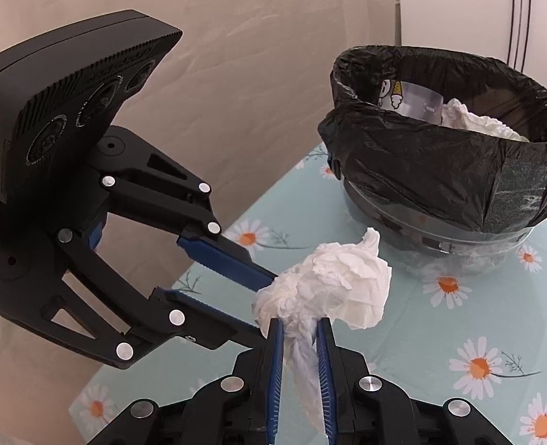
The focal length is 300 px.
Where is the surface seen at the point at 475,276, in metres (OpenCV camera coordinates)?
(0.222, 0.055, 0.265)

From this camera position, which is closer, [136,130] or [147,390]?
[147,390]

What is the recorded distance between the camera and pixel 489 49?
0.762m

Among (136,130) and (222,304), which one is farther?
(136,130)

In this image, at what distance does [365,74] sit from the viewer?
0.954 feet

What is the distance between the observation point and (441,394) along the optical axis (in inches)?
7.80

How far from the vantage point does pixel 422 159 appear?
166 mm

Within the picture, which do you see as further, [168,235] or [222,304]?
[168,235]

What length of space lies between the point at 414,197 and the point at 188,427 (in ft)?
0.634

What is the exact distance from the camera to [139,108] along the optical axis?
427mm

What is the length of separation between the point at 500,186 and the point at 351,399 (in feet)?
0.547

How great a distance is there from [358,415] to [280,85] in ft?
2.292

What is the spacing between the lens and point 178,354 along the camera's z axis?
0.935ft

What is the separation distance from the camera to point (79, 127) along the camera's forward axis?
8.5 centimetres

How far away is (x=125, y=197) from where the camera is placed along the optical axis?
135mm

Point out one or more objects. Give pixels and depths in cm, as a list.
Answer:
- bin (463, 167): 15.2 cm
- tissue (342, 282): 12.1 cm

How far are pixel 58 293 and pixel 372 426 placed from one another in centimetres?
11.6

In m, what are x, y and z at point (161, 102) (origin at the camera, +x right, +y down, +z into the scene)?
(-0.194, -0.209, 0.455)
